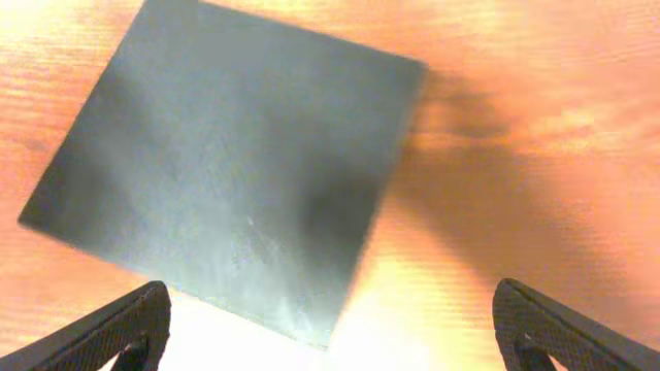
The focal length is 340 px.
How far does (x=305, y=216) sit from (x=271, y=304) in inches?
2.02

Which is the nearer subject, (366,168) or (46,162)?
(366,168)

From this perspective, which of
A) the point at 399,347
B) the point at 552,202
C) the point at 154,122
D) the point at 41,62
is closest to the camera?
the point at 154,122

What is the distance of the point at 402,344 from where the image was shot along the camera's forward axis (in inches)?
9.79

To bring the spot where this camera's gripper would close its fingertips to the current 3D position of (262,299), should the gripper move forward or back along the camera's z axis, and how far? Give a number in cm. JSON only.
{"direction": "forward", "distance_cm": 8.8}

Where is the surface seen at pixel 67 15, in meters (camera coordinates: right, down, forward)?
(-0.269, -0.174, 0.344)

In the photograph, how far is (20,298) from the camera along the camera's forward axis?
10.69 inches

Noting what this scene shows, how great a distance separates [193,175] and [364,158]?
104 millimetres

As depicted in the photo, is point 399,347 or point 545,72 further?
point 545,72

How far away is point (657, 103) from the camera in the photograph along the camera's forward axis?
0.937 feet

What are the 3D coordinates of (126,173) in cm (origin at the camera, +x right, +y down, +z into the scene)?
(-12.4, -0.6, 20.5)

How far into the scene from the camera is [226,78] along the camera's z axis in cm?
21.9

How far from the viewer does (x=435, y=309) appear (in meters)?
0.253

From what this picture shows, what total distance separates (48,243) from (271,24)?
0.261 metres

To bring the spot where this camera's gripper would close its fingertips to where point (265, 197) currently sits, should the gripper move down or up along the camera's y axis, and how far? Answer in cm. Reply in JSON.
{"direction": "up", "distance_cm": 2.7}

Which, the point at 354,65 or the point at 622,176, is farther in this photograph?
the point at 622,176

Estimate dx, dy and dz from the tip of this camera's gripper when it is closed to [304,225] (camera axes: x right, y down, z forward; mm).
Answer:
(-13, -11, 98)

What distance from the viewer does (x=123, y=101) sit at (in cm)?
21.9

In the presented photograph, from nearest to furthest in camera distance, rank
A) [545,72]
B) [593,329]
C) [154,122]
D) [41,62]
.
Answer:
[593,329], [154,122], [545,72], [41,62]

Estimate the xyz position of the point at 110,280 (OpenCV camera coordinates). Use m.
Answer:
(-0.177, 0.079, 0.272)

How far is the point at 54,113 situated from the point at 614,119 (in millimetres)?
506

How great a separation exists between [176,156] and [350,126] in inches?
4.29

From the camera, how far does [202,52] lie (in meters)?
0.225

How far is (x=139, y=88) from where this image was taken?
0.724 feet

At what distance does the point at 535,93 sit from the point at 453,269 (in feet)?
0.572

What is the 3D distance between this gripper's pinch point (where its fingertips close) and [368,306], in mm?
175

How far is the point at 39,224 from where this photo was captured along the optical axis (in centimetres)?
20.0
